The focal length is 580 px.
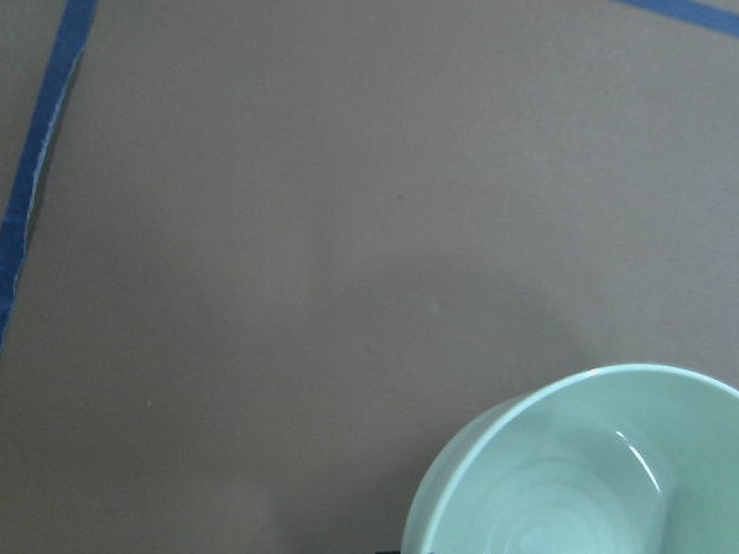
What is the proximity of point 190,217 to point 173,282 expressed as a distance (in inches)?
0.89

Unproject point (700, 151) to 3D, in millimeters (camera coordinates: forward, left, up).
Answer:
(223, -128, 49)

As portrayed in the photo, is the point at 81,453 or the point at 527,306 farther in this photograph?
the point at 527,306

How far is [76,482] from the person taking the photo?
7.01 inches

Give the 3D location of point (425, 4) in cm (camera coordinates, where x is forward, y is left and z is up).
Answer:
(21.2, -2.0, 10.0)

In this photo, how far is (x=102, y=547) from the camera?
177mm

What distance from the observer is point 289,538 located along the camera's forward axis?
0.611ft

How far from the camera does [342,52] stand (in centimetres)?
20.5

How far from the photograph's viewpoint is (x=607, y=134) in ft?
0.714

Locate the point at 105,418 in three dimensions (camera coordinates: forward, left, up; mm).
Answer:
(181, 83, -45)

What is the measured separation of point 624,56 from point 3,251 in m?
0.231

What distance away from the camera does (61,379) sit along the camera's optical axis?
0.592ft

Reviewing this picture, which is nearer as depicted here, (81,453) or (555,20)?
(81,453)

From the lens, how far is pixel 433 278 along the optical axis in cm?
20.2

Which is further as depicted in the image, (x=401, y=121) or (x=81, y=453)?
(x=401, y=121)

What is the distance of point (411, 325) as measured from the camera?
7.84 inches

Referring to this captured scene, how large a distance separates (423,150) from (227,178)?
70 millimetres

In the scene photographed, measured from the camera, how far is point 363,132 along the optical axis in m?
0.204

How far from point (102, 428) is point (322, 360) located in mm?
72

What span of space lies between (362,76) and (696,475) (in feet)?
0.577

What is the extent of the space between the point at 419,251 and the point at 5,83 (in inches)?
5.82
